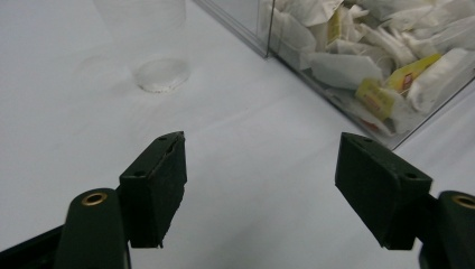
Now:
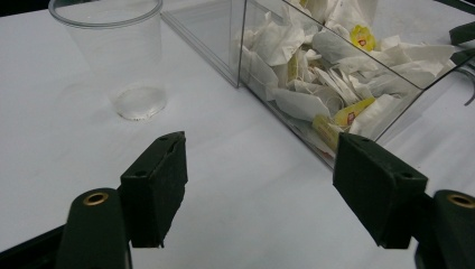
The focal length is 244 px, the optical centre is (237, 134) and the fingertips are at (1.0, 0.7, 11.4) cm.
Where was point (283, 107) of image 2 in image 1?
[321, 74]
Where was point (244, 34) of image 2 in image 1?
out of view
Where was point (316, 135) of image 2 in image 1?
[360, 105]
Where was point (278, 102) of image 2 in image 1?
[314, 70]
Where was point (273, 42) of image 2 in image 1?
[310, 0]
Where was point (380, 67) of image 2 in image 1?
[440, 22]
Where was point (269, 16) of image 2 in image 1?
out of view
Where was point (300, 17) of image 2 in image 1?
out of view
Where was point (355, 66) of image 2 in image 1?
[411, 21]
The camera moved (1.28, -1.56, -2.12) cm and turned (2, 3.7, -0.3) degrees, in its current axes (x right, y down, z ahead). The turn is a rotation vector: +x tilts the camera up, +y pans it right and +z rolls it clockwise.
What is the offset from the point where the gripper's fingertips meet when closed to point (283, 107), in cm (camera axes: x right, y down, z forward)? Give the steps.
In image 1: (321, 74)
Lens distortion: small
With the camera's turn undone = (321, 74) rotated by (-2, -3.7, 0.3) degrees = (303, 84)
Shift in y = 84 − 107 = -23 px
Pixels from centre = 84 − 134 = -50 px
Depth = (focal length × move down − pixels from centre × move ahead) ÷ shift = (244 × (-1.56) − (-50) × (-2.12)) ÷ (-23) = (-380.64 − 106) ÷ (-23) = -486.64 ÷ (-23) = 21.2 cm
Right of the camera = (x − centre x) × depth ÷ focal length = (283 − 237) × 21.2 ÷ 244 = 4.0 cm
Down from the camera = (y − centre y) × depth ÷ focal length = (107 − 134) × 21.2 ÷ 244 = -2.3 cm
From the fingertips = (right, down, depth) − fingertips = (4.0, -2.3, 21.2) − (1.0, 0.7, 11.4) = (3.0, -3.0, 9.8) cm
Between the fingers? no
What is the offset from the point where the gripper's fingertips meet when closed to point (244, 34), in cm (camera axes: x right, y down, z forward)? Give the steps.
In image 1: out of view, so can't triangulate
Estimated depth ≈ 23.5 cm
Right of the camera = (x − centre x) × depth ÷ focal length = (244 − 237) × 23.5 ÷ 244 = 0.7 cm
Down from the camera = (y − centre y) × depth ÷ focal length = (34 − 134) × 23.5 ÷ 244 = -9.6 cm
From the fingertips = (right, down, depth) − fingertips = (0.7, -9.6, 23.5) − (1.0, 0.7, 11.4) = (-0.3, -10.3, 12.1) cm
Between the fingers? no
